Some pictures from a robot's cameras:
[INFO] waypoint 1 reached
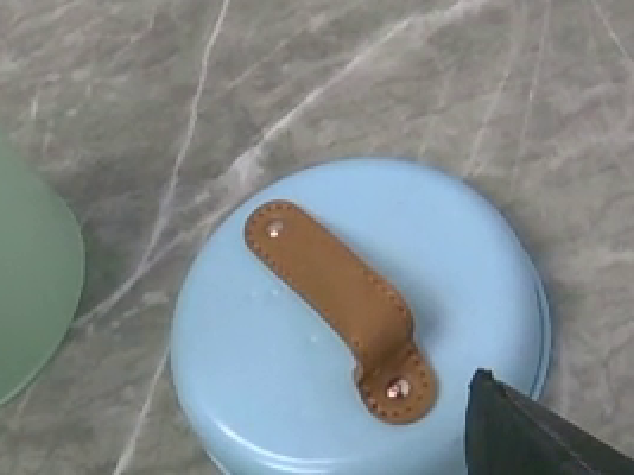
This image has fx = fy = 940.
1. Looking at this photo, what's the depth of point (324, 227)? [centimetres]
26.8
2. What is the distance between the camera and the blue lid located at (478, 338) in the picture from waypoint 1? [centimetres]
24.5
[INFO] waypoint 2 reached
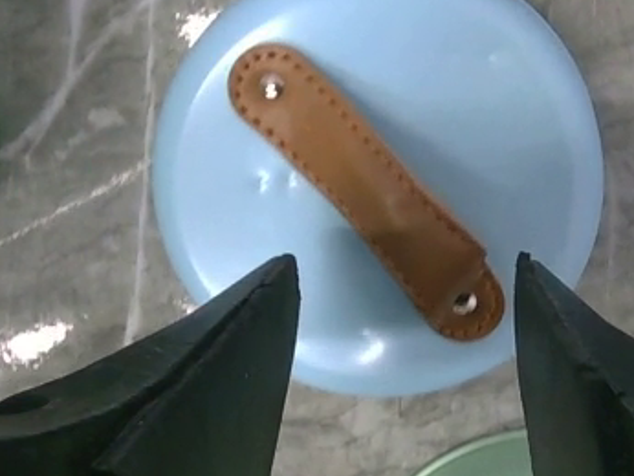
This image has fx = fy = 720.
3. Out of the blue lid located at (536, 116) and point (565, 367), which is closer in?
point (565, 367)
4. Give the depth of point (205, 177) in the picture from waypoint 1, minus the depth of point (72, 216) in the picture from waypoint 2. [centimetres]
12.8
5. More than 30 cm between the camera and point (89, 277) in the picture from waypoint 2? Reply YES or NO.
NO.
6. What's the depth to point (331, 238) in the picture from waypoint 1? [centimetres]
26.1
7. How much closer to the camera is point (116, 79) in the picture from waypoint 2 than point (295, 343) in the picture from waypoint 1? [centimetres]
6.8
